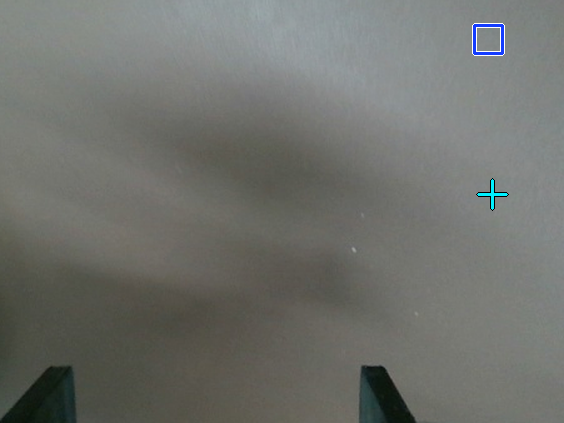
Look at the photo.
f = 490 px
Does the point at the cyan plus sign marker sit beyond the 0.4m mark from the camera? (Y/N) N
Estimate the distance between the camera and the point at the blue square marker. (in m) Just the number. 0.215
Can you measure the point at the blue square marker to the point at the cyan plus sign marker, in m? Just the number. 0.071
